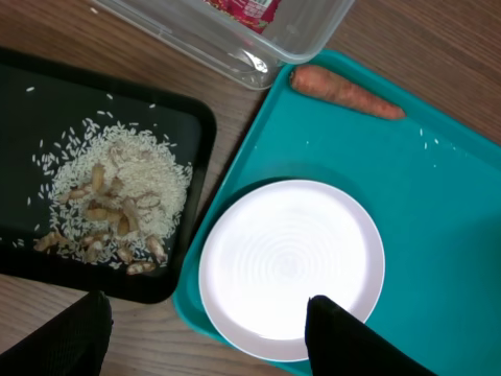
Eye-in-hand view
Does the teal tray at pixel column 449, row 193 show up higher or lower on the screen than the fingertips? Higher.
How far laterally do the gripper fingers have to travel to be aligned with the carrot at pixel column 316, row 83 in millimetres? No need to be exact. Right 96 mm.
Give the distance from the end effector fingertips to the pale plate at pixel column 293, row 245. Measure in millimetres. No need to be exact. 264 mm.
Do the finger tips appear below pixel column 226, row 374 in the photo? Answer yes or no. No.
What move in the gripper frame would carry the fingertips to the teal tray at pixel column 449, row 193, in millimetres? Right 254 mm, down 89 mm, forward 248 mm.
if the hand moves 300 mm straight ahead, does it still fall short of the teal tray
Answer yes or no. No.
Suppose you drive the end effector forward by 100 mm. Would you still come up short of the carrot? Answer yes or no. Yes.
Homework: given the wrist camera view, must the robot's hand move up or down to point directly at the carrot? Up.
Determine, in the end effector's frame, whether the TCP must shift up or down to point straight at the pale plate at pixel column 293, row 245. Down.
